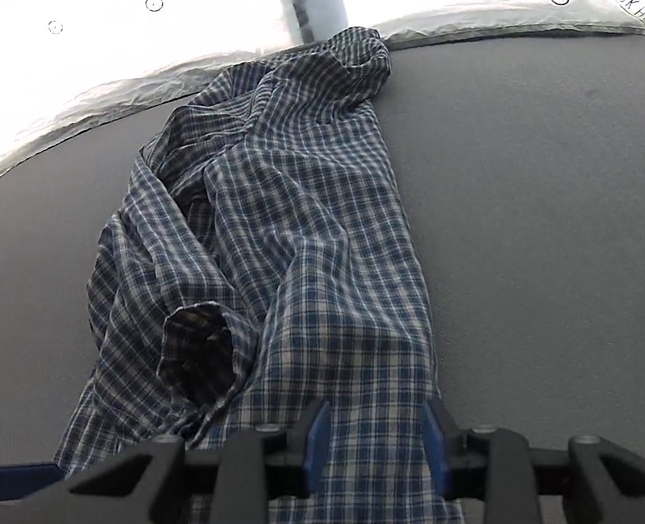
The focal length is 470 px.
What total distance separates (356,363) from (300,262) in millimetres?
66

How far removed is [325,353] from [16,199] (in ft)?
1.97

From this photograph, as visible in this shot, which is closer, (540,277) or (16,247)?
(540,277)

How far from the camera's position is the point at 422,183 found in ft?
1.13

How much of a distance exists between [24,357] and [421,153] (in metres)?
0.38

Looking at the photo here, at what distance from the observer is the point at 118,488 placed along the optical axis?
0.07m

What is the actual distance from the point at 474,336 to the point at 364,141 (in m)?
0.20

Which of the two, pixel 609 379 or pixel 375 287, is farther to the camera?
pixel 375 287

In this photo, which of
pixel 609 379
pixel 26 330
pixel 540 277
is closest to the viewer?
pixel 609 379

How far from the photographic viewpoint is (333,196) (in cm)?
32.1

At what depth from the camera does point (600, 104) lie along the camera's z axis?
0.36 m

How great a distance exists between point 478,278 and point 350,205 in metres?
0.10

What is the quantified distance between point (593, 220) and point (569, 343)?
102 mm

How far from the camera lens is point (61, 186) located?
0.55m

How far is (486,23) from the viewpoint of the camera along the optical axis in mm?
509

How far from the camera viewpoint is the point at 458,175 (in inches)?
13.36

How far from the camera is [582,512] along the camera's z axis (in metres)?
0.06

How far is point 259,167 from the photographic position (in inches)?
12.79

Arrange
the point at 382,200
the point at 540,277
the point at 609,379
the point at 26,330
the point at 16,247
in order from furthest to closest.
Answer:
the point at 16,247, the point at 26,330, the point at 382,200, the point at 540,277, the point at 609,379

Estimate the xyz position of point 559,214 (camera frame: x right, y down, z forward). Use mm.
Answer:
(158, -34, 287)

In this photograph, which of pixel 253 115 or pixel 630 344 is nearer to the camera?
pixel 630 344

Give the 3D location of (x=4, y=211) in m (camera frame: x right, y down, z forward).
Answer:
(-0.470, -0.080, 0.575)

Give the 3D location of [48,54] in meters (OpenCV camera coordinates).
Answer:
(-0.436, -0.325, 0.593)
